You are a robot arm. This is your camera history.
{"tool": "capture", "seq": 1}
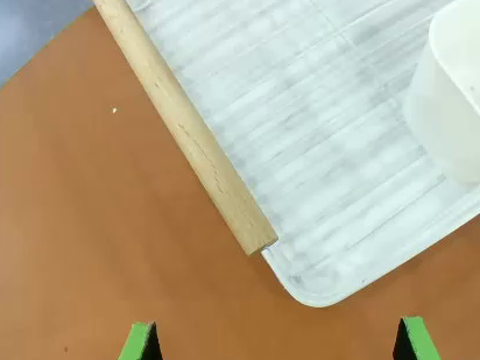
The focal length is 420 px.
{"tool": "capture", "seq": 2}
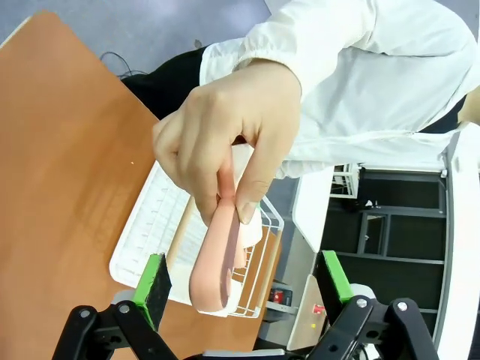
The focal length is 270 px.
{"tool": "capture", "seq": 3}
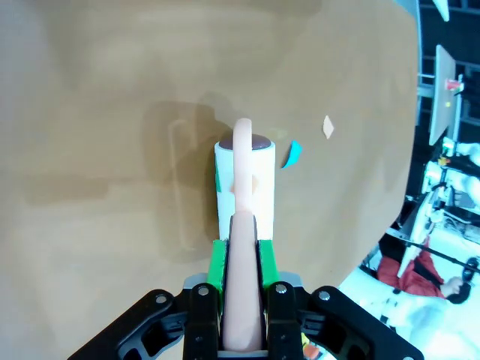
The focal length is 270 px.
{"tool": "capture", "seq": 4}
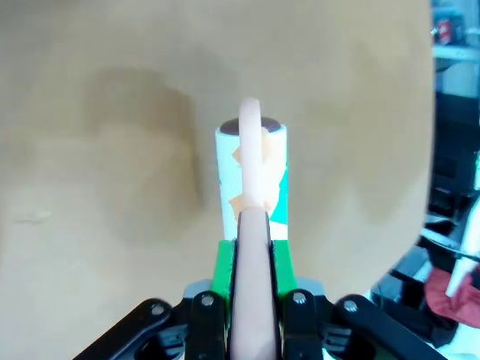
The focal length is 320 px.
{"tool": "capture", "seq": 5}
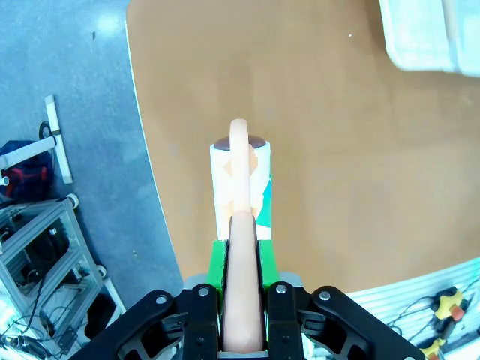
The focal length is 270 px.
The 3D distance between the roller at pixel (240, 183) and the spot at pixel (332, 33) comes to three hundred twenty-six millimetres.
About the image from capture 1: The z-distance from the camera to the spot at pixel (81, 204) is three hundred thirty-three millimetres.
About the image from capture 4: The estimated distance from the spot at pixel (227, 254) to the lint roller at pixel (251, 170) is forty-nine millimetres.
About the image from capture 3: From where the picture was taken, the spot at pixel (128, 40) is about one hundred forty-eight millimetres away.
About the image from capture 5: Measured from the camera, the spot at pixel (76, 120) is one thousand two hundred fifty-eight millimetres away.
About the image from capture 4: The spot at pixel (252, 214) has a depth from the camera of one hundred fifty-three millimetres.
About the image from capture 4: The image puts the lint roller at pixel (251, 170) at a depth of one hundred sixty millimetres.
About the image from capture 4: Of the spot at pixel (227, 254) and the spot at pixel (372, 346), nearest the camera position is the spot at pixel (372, 346).
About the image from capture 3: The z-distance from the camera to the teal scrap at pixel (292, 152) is two hundred eighty-seven millimetres.
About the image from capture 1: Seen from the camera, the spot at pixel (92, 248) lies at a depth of three hundred twenty-three millimetres.
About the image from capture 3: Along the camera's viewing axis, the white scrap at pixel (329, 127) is three hundred twenty-seven millimetres out.
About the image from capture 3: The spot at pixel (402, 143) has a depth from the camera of five hundred ninety-five millimetres.
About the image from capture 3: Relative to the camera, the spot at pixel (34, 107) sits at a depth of one hundred twenty-three millimetres.
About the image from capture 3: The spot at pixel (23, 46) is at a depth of one hundred five millimetres.
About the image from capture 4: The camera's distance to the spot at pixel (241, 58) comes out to two hundred sixty-two millimetres.
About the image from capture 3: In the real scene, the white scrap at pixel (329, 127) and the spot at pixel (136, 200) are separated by two hundred forty-nine millimetres, point to point.
